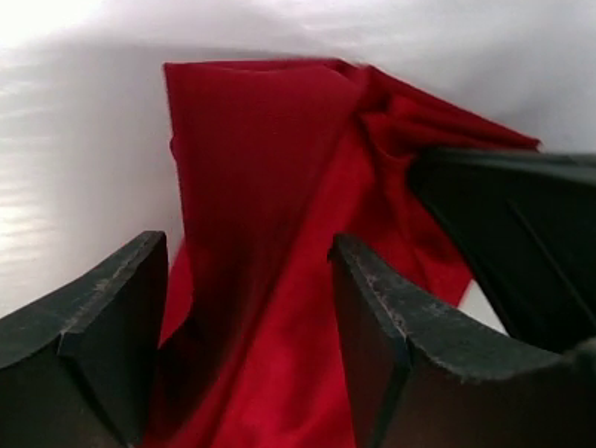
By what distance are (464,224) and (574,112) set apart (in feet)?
0.232

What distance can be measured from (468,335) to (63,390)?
56 millimetres

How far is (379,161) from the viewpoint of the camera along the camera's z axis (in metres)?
0.197

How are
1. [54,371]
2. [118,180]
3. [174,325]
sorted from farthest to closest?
1. [174,325]
2. [118,180]
3. [54,371]

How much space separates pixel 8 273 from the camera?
0.603 ft

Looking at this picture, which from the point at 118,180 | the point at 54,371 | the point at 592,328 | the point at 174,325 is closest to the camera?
the point at 54,371

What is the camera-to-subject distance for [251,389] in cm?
21.8

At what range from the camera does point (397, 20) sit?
182 millimetres

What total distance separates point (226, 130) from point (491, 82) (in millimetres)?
93

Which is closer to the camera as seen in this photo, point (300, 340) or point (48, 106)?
point (48, 106)

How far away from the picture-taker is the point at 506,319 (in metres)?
0.177

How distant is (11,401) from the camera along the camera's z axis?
0.204ft

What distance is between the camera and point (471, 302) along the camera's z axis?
0.789 ft

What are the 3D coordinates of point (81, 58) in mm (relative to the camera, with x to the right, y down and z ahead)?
(-63, -48, 162)

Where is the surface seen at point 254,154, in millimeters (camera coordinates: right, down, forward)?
(-14, -22, 184)

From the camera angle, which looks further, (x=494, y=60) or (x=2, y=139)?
(x=494, y=60)

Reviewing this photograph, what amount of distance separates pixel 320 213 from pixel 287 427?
8.8cm

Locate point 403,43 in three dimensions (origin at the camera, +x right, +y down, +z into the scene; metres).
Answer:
(0.034, -0.058, 0.186)

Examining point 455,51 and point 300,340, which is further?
point 300,340

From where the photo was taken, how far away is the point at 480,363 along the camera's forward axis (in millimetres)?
70

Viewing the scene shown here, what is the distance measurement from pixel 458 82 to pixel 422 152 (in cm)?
2.7

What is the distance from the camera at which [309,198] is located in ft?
0.639
